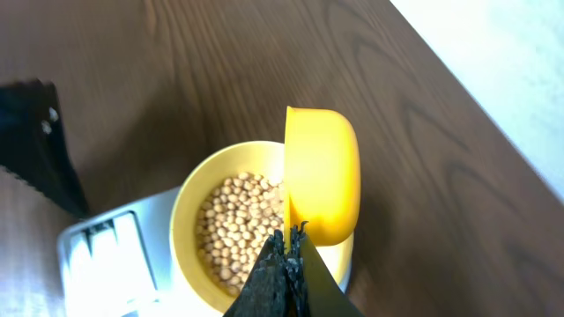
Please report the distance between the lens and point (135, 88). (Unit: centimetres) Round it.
approximately 31 centimetres

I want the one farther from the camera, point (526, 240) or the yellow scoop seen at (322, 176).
point (526, 240)

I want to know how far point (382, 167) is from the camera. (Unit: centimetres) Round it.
approximately 31 centimetres

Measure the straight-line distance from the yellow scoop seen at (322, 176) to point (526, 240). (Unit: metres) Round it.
approximately 0.33 metres

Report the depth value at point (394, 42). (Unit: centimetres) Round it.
approximately 40 centimetres

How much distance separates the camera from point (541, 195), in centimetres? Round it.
approximately 33 centimetres

